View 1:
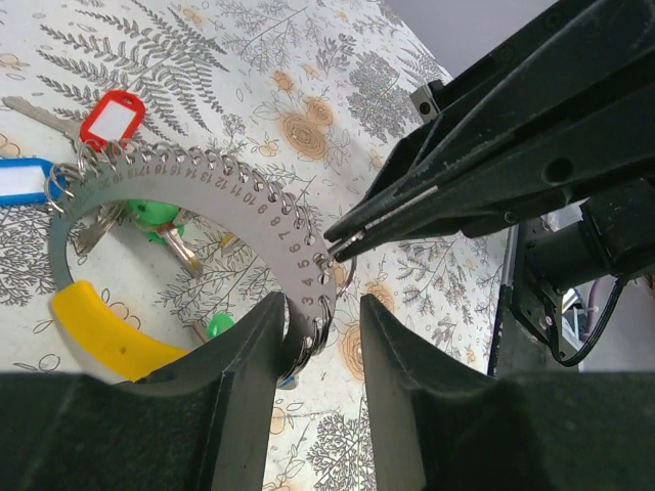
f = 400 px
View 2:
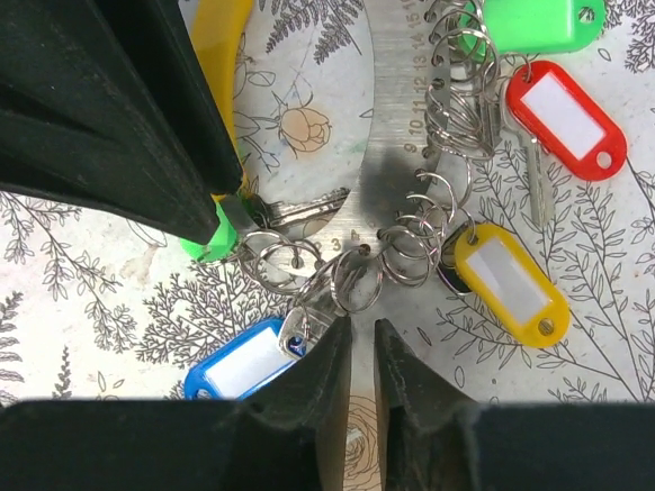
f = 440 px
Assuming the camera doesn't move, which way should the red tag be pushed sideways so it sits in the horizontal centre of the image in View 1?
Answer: right
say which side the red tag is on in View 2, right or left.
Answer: right
